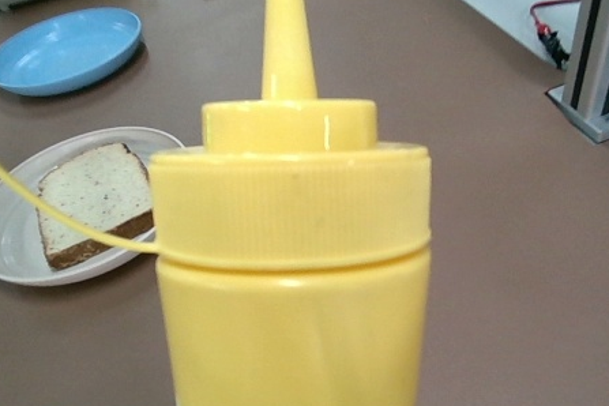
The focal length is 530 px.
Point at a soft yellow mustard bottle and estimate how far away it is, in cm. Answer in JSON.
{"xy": [292, 220], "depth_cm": 8.1}
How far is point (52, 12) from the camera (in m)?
0.818
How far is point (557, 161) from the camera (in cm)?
44.6
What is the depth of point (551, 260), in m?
0.380
